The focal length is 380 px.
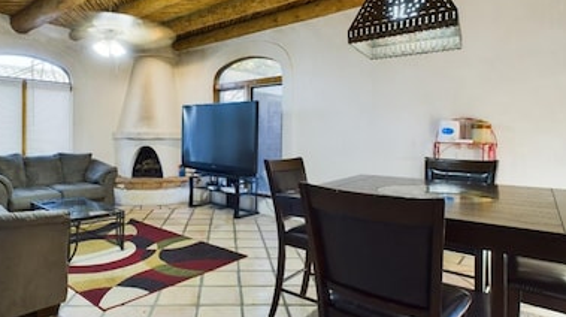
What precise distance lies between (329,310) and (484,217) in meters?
0.73

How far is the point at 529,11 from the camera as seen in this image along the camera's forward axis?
11.9 feet

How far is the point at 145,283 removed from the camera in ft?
9.00

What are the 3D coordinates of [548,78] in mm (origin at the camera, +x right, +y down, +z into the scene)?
(2160, -650, 3553)

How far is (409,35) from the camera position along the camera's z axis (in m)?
2.22

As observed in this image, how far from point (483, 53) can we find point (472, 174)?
1.44 m

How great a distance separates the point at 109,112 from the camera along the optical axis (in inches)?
237

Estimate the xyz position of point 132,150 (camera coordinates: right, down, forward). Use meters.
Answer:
(-2.52, -0.14, 5.97)

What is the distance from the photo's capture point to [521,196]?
2205 millimetres

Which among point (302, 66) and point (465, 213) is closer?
point (465, 213)

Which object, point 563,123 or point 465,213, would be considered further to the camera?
point 563,123

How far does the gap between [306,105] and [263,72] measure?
1.08 meters

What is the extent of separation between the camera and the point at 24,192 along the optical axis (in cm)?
423

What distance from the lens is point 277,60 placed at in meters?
5.16

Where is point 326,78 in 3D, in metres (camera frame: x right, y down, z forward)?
(0.47, -0.95, 4.73)

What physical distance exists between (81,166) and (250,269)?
11.3 ft

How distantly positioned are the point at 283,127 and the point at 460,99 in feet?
6.82

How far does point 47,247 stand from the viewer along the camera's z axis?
2.01 metres

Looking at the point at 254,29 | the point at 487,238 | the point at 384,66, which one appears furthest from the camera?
the point at 254,29

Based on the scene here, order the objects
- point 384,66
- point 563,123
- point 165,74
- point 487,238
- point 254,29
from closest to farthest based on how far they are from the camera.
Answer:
point 487,238, point 563,123, point 384,66, point 254,29, point 165,74

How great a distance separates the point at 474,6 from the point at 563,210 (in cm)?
264

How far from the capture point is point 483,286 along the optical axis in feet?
8.56
